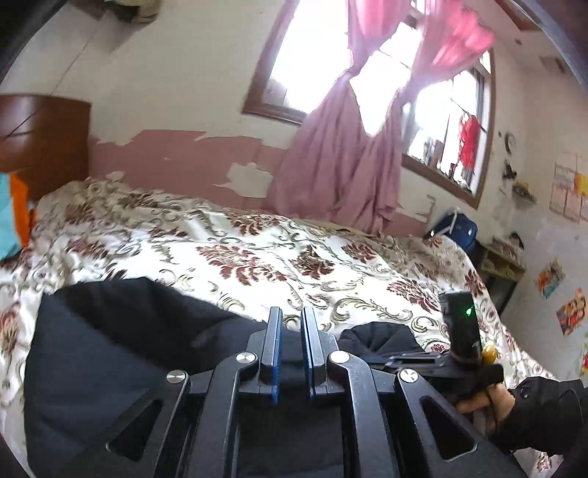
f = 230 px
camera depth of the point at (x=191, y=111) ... 84.9cm
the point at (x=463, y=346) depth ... 15.6cm
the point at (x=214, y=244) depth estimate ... 49.8cm
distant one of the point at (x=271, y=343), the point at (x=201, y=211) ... the point at (x=201, y=211)
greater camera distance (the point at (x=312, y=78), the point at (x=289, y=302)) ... the point at (x=312, y=78)
